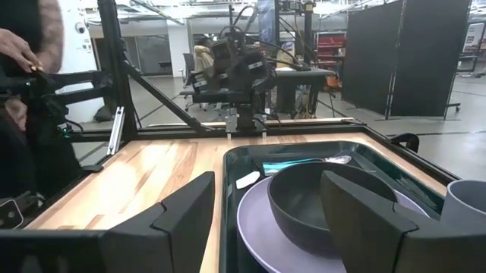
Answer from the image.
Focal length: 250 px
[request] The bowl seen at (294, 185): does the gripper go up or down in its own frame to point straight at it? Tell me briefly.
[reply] Go down.
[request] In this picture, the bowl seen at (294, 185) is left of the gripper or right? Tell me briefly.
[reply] I'd say right.
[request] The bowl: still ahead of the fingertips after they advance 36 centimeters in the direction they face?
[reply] no
